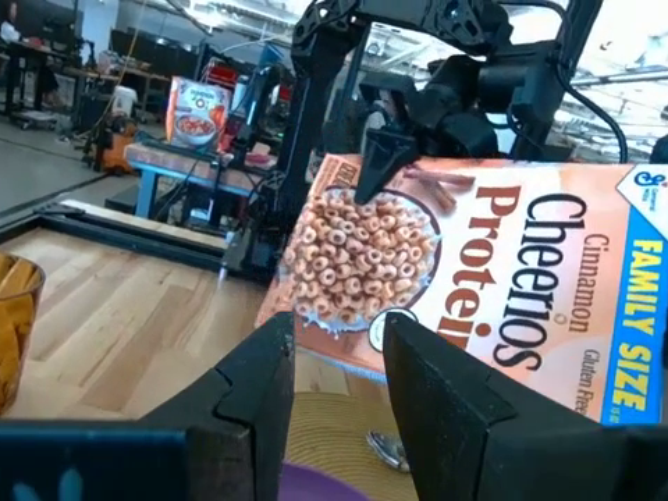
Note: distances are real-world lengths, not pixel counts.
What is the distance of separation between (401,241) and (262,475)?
0.35 meters

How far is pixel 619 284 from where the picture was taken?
0.31 meters

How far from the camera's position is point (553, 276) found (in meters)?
0.33

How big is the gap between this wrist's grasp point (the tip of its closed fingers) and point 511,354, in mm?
246

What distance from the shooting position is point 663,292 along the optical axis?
295 mm

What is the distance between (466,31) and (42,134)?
562.5cm

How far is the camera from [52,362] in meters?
0.41

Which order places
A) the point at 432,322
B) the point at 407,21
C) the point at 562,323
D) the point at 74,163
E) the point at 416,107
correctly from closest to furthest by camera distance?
the point at 562,323 < the point at 432,322 < the point at 416,107 < the point at 407,21 < the point at 74,163

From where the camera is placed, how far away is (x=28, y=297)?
0.32 m

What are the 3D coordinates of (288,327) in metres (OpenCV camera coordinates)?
(-0.010, 0.016, 0.096)

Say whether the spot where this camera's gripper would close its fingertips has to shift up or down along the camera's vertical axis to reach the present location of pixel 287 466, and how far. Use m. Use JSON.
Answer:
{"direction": "down", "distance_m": 0.150}

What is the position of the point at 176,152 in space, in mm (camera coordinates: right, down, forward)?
(-648, -402, 1811)

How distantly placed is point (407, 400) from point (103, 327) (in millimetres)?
497

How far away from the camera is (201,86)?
1.89 m

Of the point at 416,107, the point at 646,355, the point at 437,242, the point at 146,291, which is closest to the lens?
the point at 646,355

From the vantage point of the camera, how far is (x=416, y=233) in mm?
398

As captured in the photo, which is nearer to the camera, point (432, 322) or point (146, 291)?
point (432, 322)

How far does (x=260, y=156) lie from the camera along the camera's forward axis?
191.1cm

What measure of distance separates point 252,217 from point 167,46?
15.150 feet

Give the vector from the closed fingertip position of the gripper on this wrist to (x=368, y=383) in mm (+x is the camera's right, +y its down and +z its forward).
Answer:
(38, 144, 449)

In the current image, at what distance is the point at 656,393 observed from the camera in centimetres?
27.3

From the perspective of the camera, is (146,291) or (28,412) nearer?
(28,412)

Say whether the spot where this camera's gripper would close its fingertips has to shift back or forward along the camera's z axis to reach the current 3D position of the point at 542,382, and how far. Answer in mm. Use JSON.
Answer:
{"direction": "forward", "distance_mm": 192}

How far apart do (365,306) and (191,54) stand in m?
4.93

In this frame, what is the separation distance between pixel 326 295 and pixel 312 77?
15.68 inches

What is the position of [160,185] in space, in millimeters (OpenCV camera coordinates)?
(-724, -271, 1842)

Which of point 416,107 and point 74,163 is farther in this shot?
point 74,163
